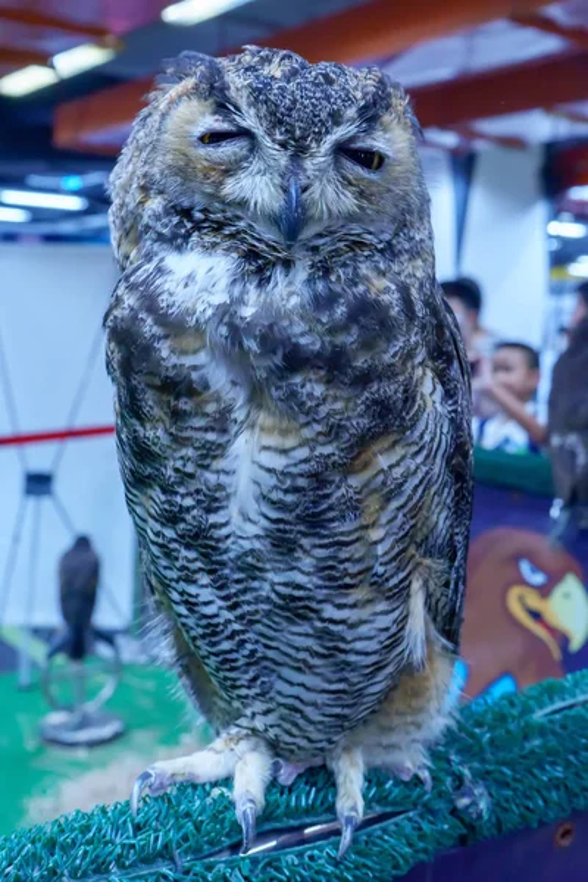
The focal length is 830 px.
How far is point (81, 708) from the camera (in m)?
2.623
